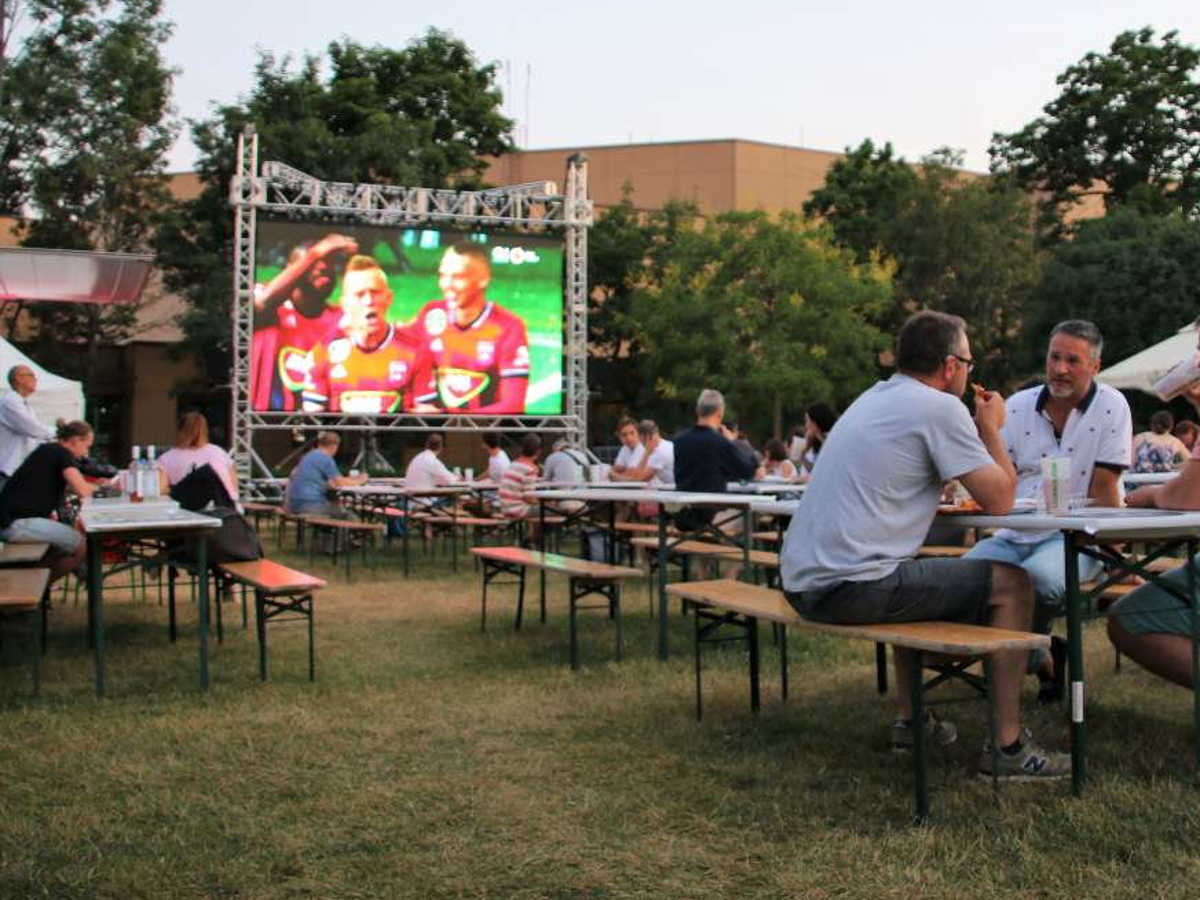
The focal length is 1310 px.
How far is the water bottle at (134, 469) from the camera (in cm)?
711.7
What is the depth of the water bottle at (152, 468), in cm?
701.2
